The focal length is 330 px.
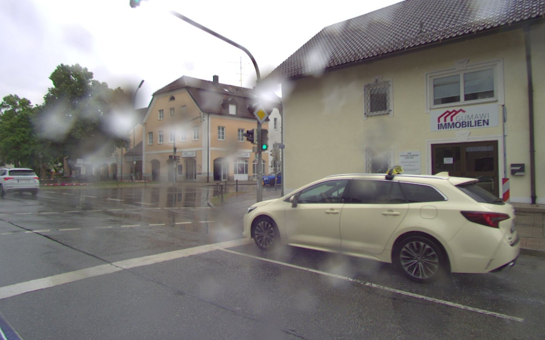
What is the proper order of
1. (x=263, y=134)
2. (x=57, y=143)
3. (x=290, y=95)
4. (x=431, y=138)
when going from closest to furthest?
(x=431, y=138) → (x=290, y=95) → (x=57, y=143) → (x=263, y=134)

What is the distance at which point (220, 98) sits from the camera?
42122 mm

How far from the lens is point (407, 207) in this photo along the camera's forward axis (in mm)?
4613

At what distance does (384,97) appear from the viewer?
1497cm

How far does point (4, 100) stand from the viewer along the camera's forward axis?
182ft

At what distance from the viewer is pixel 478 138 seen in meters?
12.3

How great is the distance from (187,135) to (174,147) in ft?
19.0

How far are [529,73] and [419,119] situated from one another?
143 inches

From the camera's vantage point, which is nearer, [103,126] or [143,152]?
[103,126]

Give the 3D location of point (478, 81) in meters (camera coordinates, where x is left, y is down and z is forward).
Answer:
(-7.56, -3.17, 12.38)

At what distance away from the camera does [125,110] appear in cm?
4035

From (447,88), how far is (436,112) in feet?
3.11

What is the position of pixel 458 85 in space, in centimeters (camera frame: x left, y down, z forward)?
(-706, -314, 1277)

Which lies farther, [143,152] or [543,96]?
[143,152]

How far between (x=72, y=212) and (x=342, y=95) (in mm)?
12299

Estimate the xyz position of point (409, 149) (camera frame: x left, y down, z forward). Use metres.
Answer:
(-5.63, -0.84, 13.79)

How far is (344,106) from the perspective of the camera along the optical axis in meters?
15.7

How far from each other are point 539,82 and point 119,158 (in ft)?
159

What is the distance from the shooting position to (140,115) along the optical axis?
52.7 meters

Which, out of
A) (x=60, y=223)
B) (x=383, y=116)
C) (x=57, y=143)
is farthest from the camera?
(x=57, y=143)

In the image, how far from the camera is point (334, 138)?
52.5ft

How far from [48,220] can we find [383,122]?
1294cm

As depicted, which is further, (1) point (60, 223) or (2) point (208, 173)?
(2) point (208, 173)
